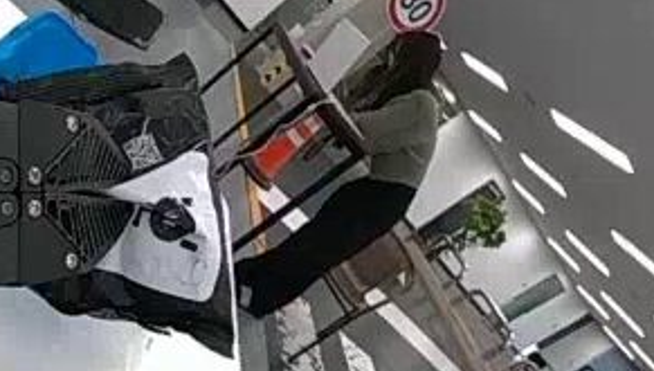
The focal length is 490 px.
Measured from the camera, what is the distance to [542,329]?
788.8 centimetres

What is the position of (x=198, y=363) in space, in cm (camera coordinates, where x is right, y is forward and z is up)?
(-13.8, 51.1, -19.1)

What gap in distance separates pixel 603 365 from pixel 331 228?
734.3 centimetres

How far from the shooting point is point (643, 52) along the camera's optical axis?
11.746 ft

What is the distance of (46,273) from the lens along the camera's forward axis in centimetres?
13.6

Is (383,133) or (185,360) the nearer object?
(185,360)

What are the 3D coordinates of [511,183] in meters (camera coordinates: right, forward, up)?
(2.864, 7.942, 0.033)

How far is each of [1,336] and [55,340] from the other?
0.045 m

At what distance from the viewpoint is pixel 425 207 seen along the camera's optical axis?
7.429m

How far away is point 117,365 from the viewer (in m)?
0.409

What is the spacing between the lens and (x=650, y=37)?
3.435 meters

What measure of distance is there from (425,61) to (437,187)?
18.688 ft

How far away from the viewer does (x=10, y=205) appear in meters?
0.125

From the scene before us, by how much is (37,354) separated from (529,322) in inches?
332.57

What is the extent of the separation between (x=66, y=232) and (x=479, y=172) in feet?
26.178

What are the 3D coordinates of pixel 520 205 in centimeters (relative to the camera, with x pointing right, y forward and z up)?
(305.1, 807.1, -32.6)

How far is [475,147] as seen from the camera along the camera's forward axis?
7.904 m

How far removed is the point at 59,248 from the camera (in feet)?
0.464

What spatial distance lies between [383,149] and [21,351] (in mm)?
1737
